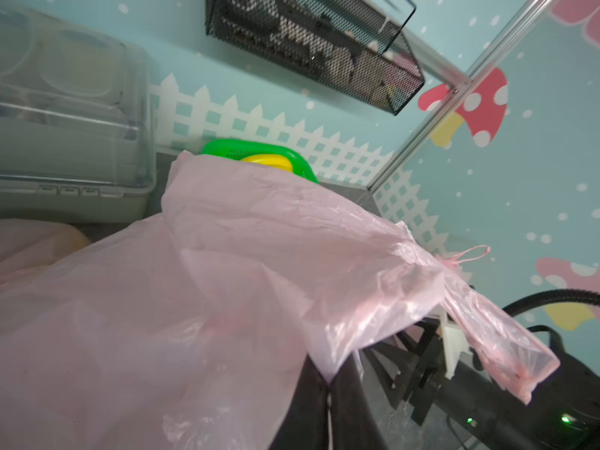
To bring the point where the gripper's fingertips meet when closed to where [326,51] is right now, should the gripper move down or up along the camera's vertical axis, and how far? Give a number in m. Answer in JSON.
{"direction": "up", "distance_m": 0.298}

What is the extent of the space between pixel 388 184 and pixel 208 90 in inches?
26.03

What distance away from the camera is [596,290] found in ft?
1.45

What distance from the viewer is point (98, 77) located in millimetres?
344

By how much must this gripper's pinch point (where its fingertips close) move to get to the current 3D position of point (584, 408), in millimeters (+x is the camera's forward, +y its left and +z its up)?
(93, -228, -97)

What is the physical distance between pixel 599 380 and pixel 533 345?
4.77 inches

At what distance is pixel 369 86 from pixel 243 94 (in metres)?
0.29

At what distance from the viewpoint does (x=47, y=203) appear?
37.6cm

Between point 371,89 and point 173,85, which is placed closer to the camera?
point 371,89

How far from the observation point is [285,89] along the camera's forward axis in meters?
0.59

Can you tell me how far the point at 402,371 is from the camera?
28.1 cm

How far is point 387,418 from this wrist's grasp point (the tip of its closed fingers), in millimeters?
536

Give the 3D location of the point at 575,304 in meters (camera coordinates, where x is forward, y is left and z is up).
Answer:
(0.467, -0.576, -0.157)

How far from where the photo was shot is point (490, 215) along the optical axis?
61.6 cm

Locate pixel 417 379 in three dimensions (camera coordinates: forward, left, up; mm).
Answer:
(275, -134, -163)

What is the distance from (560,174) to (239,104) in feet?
2.43

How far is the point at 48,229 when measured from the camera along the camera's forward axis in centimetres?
36.5

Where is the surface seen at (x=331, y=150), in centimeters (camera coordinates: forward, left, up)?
(78.6, -10.5, 22.1)

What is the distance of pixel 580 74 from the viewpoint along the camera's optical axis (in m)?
0.47

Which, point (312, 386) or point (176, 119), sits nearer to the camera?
point (312, 386)

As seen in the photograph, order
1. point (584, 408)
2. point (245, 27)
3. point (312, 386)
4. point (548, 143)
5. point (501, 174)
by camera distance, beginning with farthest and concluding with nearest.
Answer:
1. point (501, 174)
2. point (548, 143)
3. point (245, 27)
4. point (584, 408)
5. point (312, 386)

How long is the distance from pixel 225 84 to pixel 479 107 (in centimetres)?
67.4

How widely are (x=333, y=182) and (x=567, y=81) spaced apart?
650mm

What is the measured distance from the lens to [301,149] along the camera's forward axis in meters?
0.75

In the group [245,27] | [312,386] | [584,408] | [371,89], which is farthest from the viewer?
[371,89]

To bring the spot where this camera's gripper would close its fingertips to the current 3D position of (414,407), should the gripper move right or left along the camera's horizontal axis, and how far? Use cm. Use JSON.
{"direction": "right", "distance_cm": 12.2}

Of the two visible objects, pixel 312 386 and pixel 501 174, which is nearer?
pixel 312 386
